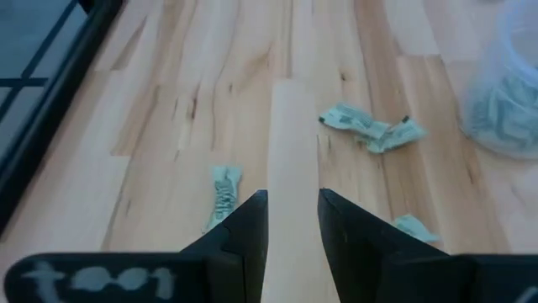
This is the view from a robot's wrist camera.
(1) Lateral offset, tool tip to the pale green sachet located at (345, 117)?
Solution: 0.055m right
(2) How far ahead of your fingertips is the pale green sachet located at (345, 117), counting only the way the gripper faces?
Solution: 0.143m
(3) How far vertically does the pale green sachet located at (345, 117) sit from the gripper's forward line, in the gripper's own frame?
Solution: 0.003m up
